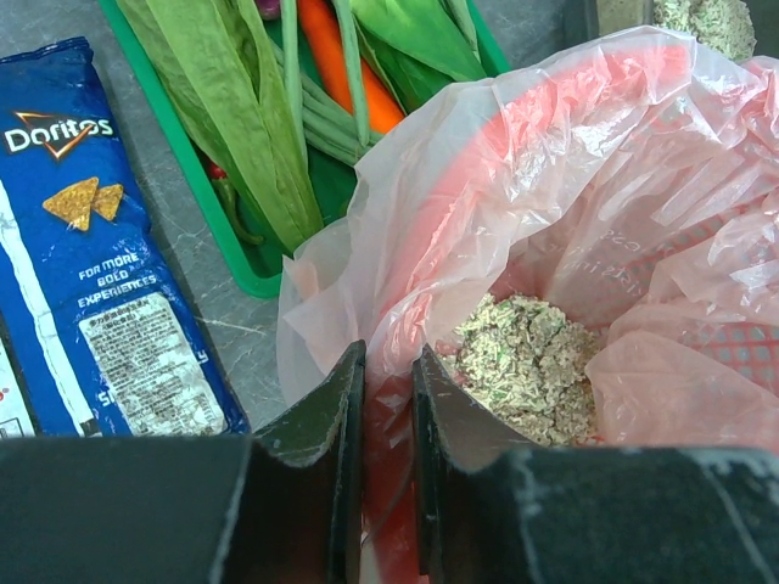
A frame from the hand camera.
Question: From the tips of the fingers, how far forward along the approach axis is the green crate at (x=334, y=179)? Answer in centimeters.
Answer: 21.7

Question: How far apart are the fingertips and the blue crisp packet? Answer in centimeters.
Answer: 21.4

Question: What's the forward offset of the pink bag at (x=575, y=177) from the fingertips along the tool axis? Answer in centimeters.
Answer: 5.6

Question: The gripper must shift which way to line up with the pink bag, left or right?
Answer: right

Question: Is the green crate positioned to the left or right of the gripper in this frame?
Answer: left

